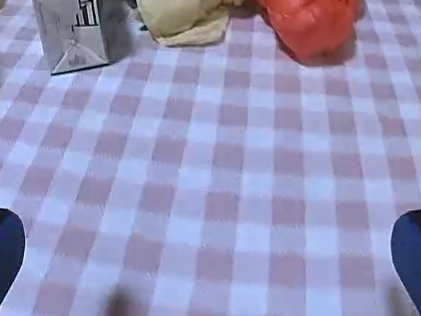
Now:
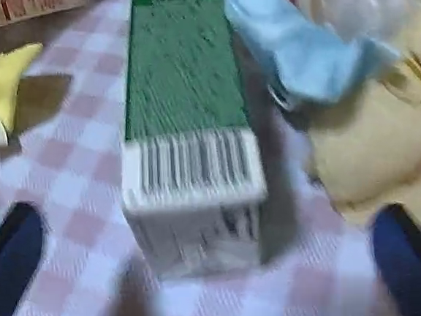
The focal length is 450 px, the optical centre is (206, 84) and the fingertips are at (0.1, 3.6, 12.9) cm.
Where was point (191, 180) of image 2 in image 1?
out of view
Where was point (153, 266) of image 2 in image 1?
[48, 64]
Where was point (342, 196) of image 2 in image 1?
[156, 29]
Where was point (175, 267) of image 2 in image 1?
[60, 60]
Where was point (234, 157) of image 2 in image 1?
out of view
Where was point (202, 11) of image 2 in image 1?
out of view
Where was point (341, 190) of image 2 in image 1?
[153, 19]
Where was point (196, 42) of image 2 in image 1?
out of view
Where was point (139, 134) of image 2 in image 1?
out of view
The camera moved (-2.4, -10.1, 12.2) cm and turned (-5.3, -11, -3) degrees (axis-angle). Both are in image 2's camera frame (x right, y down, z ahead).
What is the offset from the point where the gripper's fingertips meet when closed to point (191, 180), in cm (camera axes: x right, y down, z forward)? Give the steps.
Match in image 1: out of view, so can't triangulate
Depth by eye ≈ 11.2 cm
Right of the camera = (x - centre x) * depth / focal length = (191 - 206) * 11.2 / 450 = -0.4 cm
Down from the camera = (y - centre y) * depth / focal length = (180 - 84) * 11.2 / 450 = 2.4 cm
Offset = (right, down, depth) - fingertips = (-0.4, 2.4, 11.2) - (0.1, 3.6, 12.9) = (-0.5, -1.2, -1.7) cm
Between the fingers? maybe
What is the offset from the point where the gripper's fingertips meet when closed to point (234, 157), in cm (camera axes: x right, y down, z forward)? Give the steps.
Match in image 1: out of view, so can't triangulate
Depth by eye ≈ 11.5 cm
Right of the camera = (x - centre x) * depth / focal length = (234 - 206) * 11.5 / 450 = 0.7 cm
Down from the camera = (y - centre y) * depth / focal length = (157 - 84) * 11.5 / 450 = 1.9 cm
Offset = (right, down, depth) - fingertips = (0.7, 1.9, 11.5) - (0.1, 3.6, 12.9) = (0.6, -1.7, -1.4) cm
Between the fingers? no
